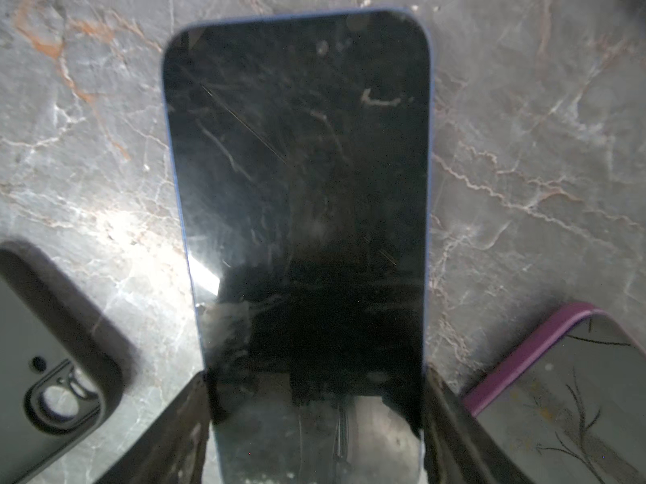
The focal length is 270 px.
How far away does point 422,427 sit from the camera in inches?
3.66

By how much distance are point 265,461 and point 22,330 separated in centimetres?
10.0

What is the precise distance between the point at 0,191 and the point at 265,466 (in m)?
0.128

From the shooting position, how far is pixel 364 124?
73 millimetres

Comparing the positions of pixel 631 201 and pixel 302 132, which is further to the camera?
pixel 631 201

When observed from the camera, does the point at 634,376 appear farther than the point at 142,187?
Yes

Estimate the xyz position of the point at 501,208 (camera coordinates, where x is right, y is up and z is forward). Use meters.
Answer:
(0.066, 0.012, 0.104)

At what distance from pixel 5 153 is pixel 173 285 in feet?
0.227

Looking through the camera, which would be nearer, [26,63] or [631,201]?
[26,63]

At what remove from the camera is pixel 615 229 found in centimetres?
10.9

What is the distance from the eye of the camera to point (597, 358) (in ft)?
0.368

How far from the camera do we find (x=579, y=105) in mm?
98

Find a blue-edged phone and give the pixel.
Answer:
(297, 188)

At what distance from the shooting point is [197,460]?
0.086m

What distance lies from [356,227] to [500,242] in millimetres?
65

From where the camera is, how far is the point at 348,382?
8.8 centimetres

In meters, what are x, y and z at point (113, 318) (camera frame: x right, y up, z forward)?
(-0.081, -0.028, 0.104)

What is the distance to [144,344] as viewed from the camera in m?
0.107
